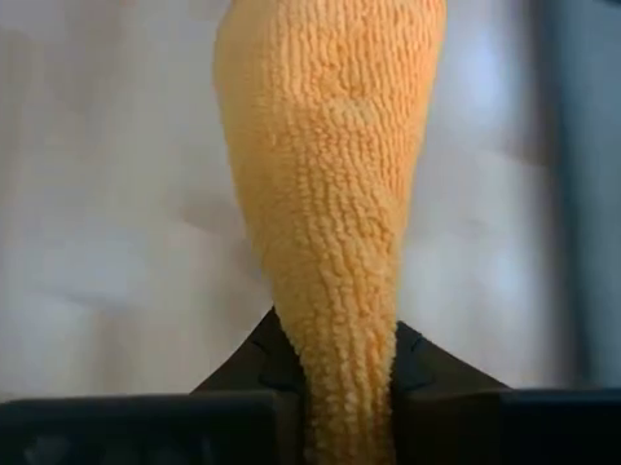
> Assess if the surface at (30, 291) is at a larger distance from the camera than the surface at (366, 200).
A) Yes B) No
A
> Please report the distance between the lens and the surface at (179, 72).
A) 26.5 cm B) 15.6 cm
A
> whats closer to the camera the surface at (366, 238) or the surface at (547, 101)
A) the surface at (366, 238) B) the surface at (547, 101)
A
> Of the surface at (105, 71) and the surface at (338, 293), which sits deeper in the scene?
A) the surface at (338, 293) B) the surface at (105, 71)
B
